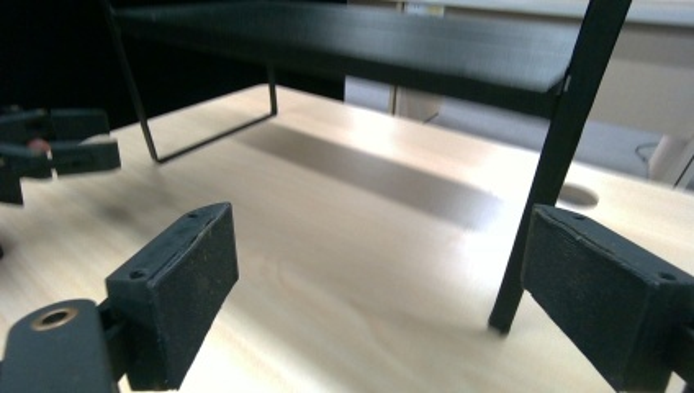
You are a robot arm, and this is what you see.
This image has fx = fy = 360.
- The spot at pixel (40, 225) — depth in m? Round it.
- about 0.31 m
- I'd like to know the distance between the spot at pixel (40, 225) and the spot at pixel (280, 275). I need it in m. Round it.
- about 0.22 m
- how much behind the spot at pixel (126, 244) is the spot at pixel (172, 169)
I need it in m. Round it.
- about 0.10 m
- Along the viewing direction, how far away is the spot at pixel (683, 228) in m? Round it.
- about 0.33 m
